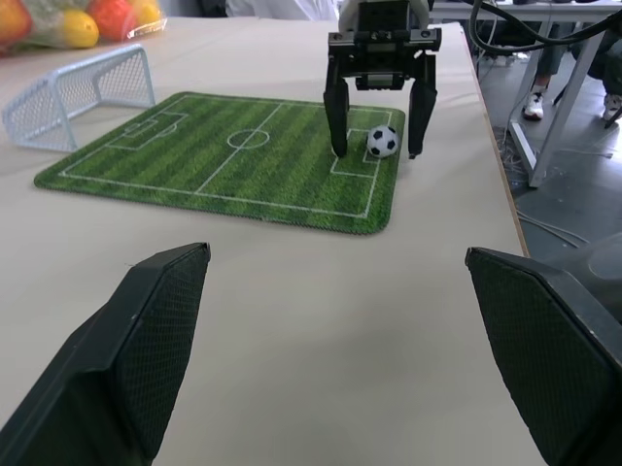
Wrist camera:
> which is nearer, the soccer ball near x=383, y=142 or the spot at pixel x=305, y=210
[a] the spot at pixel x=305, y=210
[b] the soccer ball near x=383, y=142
a
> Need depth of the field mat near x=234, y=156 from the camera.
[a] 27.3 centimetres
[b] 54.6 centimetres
a
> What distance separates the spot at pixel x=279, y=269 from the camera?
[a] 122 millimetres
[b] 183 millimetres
b
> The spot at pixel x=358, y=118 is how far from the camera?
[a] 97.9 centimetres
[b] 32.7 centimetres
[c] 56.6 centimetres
b
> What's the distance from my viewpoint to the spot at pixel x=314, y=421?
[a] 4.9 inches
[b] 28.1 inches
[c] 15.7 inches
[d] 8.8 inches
a
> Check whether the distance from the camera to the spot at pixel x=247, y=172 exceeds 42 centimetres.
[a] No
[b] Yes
a
